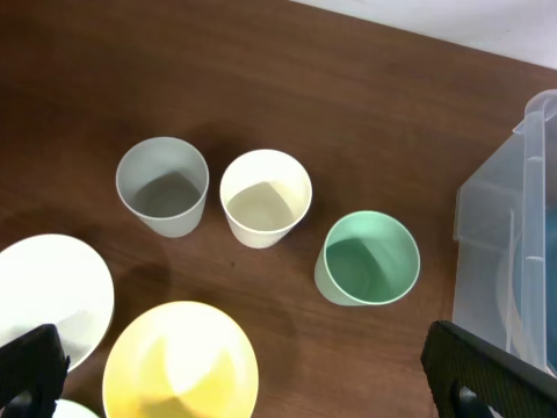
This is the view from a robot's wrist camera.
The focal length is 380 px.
what is distance of the point at (4, 84) to the camera
In centimeters, please. Roughly is fine. Leave out the unit. 42
what is distance of the point at (56, 348) to the camera
In centimeters, please. Roughly is fine. Leave out the unit. 9
what is distance of the point at (168, 243) to the camera
In centimeters, please. Roughly is fine. Leave out the unit. 37
what is distance of the point at (166, 178) to the camera
In centimeters, please. Roughly is fine. Leave out the unit. 37
what is distance of the point at (449, 20) to the camera
In centimeters, please. Roughly is fine. Leave out the unit. 50
what is distance of the point at (302, 195) to the camera
In centimeters, please. Roughly is fine. Leave out the unit. 34
Could you tell me how far apart the point at (302, 195) and the point at (64, 321) really are, in centimeters? Roughly is fine. Leave out the unit. 25
